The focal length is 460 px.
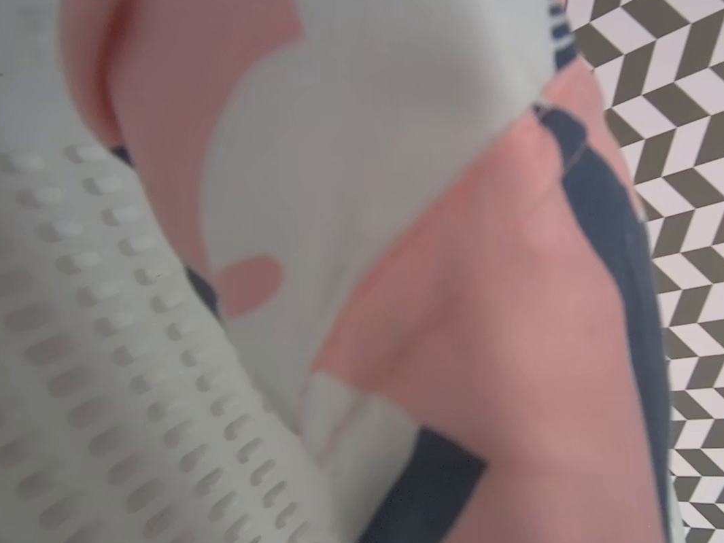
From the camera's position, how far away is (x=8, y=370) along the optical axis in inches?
6.45

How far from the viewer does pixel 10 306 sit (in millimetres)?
165

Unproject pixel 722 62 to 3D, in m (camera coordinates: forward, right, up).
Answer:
(0.241, 0.224, 0.124)

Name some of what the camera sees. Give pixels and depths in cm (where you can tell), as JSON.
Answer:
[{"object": "shorts", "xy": [435, 266]}, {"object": "basket", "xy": [44, 409], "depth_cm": 16.9}]

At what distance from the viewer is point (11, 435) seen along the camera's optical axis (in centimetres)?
16.3

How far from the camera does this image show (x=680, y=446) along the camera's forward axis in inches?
15.21

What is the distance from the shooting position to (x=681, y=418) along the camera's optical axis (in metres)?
0.376

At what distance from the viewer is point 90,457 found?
176 mm

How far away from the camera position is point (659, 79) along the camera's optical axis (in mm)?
271

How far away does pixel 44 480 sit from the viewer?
0.547ft
